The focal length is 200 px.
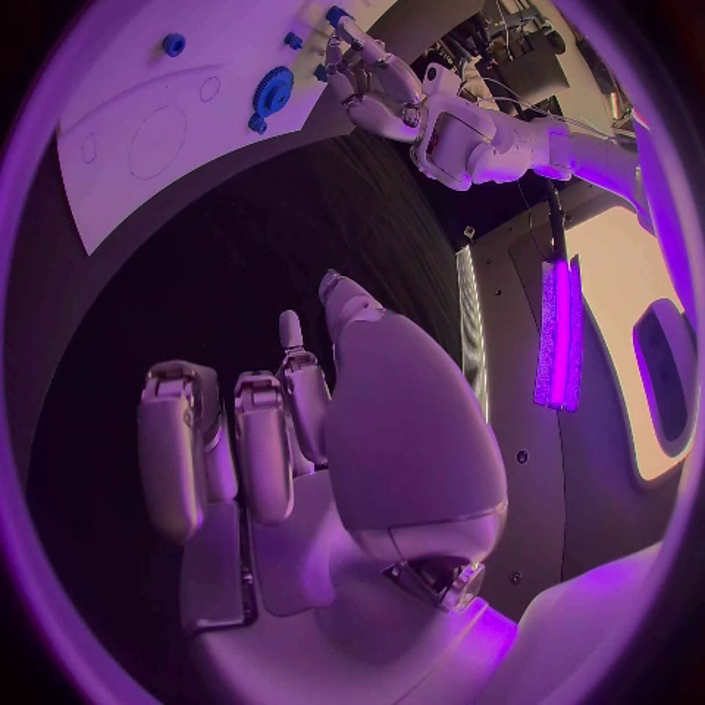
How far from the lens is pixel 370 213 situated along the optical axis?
1173mm

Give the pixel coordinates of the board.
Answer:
[146, 140]

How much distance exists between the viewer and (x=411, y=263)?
146.1 centimetres

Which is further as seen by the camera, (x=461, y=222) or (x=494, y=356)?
(x=461, y=222)

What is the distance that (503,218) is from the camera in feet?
8.195

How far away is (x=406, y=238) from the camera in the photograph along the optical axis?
1506 millimetres

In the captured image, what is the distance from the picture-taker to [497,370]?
1605mm

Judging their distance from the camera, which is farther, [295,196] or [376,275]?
[376,275]

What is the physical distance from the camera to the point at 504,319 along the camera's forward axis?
5.918 feet

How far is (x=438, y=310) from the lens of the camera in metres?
1.654

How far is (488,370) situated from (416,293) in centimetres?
107.6

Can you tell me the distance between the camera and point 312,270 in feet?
2.444

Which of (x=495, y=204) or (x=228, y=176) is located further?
(x=495, y=204)

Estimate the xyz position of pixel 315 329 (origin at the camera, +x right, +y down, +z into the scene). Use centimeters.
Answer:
(-11.2, -6.5, 70.6)

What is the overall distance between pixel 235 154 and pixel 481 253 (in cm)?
363.5

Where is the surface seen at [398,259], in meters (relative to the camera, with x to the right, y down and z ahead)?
(0.364, -0.518, 1.300)

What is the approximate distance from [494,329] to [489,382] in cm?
57.6

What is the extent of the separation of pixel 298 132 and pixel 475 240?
3.841 metres
